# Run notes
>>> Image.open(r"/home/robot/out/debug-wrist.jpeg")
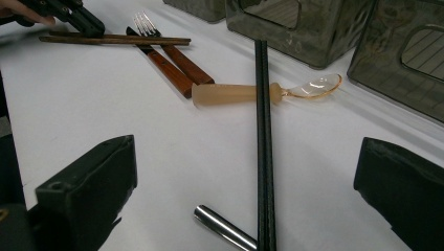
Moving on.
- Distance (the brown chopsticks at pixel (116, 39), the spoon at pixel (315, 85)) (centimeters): 26.5
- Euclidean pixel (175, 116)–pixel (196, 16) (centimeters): 20.9
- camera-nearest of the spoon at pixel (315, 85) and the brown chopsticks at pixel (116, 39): spoon
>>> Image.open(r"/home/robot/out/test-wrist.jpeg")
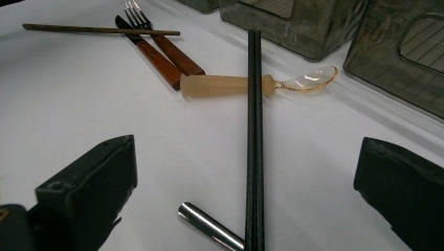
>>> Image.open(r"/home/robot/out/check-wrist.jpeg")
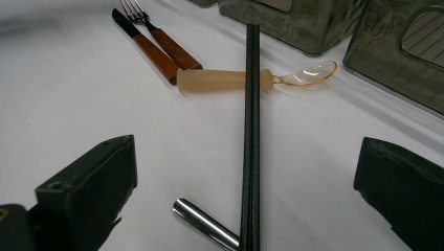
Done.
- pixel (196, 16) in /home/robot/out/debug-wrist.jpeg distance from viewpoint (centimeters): 34.3
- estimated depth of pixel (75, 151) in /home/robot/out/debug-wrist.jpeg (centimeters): 19.3
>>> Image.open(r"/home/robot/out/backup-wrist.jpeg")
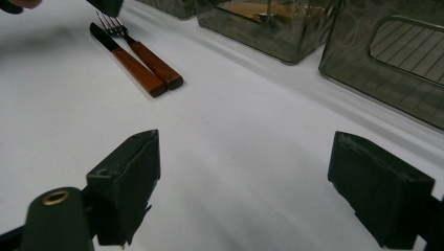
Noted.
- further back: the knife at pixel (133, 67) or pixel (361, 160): knife at pixel (133, 67)
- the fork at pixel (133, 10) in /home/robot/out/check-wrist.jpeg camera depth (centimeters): 31.1
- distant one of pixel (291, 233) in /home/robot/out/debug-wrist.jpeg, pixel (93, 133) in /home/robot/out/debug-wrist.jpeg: pixel (93, 133) in /home/robot/out/debug-wrist.jpeg
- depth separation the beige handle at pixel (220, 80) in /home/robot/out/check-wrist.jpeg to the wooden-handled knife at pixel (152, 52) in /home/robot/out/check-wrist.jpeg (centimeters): 4.3
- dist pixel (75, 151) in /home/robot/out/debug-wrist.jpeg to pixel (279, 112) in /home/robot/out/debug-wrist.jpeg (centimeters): 17.7
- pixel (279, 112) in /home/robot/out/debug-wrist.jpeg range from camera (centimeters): 19.5
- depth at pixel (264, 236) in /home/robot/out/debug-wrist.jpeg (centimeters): 12.8
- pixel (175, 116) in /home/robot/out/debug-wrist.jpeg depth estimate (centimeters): 20.7
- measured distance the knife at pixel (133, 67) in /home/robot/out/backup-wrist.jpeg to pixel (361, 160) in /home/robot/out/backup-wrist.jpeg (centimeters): 21.3
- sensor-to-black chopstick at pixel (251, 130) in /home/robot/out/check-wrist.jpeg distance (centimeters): 15.5
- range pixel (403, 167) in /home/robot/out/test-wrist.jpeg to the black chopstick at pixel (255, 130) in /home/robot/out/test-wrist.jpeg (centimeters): 9.8
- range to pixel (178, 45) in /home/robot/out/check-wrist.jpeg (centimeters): 23.2
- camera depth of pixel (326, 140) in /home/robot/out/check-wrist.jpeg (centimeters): 15.4
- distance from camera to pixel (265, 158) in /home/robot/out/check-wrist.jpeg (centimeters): 14.9
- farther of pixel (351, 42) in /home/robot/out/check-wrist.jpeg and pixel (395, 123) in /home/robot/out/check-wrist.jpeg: pixel (351, 42) in /home/robot/out/check-wrist.jpeg
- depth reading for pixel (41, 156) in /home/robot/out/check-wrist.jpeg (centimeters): 16.9
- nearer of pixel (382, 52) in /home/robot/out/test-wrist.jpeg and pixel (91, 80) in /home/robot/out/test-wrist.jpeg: pixel (382, 52) in /home/robot/out/test-wrist.jpeg
